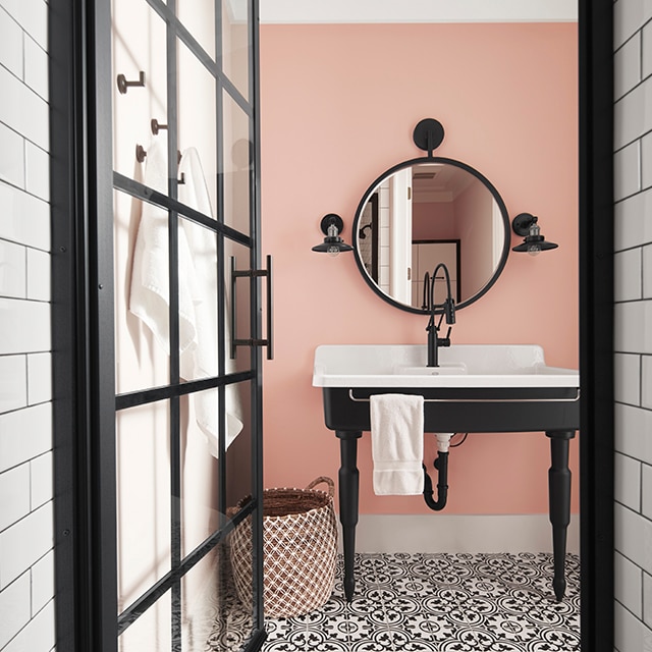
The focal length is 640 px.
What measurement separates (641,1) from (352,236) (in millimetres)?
1992

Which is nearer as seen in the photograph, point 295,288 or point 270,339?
point 270,339

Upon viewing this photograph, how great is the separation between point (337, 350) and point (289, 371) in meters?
0.25

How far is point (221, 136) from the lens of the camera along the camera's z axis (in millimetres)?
1823

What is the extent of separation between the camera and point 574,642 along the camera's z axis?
6.95 ft

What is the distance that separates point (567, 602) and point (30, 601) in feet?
6.95

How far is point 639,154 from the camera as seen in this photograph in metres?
1.05

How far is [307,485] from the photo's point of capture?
3059mm

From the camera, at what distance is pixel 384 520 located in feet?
9.96

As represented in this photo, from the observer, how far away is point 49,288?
1.05 metres

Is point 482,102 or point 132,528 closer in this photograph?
point 132,528

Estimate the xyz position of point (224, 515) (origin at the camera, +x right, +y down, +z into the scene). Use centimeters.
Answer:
(-28, 53, 178)

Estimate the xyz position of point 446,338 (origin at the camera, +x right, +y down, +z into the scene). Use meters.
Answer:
(0.55, 0.06, 2.90)

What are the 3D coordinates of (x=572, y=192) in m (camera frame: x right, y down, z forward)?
(1.17, -0.64, 3.02)

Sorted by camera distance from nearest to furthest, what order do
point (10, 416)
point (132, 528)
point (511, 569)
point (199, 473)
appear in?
point (10, 416), point (132, 528), point (199, 473), point (511, 569)

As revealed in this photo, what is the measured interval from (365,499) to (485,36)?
2.28m

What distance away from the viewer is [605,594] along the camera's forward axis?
113 cm

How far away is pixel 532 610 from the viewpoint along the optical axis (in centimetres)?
237

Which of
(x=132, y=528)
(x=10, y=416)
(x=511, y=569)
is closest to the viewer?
(x=10, y=416)

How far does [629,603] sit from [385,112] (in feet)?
8.09

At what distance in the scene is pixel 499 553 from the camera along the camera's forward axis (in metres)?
2.99

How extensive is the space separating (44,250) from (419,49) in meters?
2.49

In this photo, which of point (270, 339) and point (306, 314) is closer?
point (270, 339)
